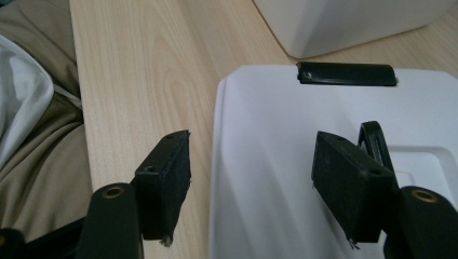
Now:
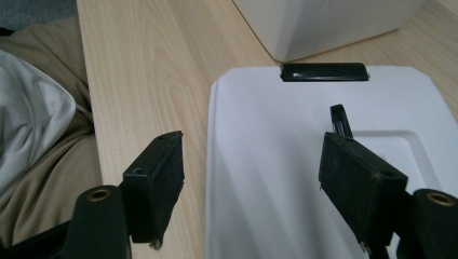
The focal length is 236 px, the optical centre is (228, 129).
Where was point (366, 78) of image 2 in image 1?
[394, 83]
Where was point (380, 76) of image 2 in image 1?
[410, 81]
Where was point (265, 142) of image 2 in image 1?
[278, 155]
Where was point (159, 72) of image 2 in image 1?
[159, 65]
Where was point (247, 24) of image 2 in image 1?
[259, 12]
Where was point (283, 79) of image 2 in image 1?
[300, 80]
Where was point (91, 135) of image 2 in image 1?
[84, 127]
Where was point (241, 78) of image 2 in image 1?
[253, 77]
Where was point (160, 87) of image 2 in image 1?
[160, 82]
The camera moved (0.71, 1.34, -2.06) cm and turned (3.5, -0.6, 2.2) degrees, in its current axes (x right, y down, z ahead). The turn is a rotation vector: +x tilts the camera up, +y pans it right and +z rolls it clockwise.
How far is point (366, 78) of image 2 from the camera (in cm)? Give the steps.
Same point in image 1: (394, 83)
Lens distortion: small
With the camera's turn undone = (394, 83) rotated by (-3.5, 0.6, -2.2) degrees = (394, 91)
Disparity in x = 394 - 366 = 28 px
Pixels from centre = 394 - 228 = 166 px
Depth = (focal length * move right - pixels from centre * move ahead) / disparity = (236 * 0.71 - 166 * (-2.06)) / 28 = (167.56 - (-341.96)) / 28 = 509.52 / 28 = 18.2 cm
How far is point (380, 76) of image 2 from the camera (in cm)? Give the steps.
Same point in image 1: (410, 81)
Lens distortion: small
With the camera's turn undone = (410, 81) rotated by (-3.5, 0.6, -2.2) degrees = (410, 89)
Disparity in x = 410 - 380 = 30 px
Pixels from centre = 410 - 228 = 182 px
Depth = (focal length * move right - pixels from centre * move ahead) / disparity = (236 * 0.71 - 182 * (-2.06)) / 30 = (167.56 - (-374.92)) / 30 = 542.48 / 30 = 18.1 cm
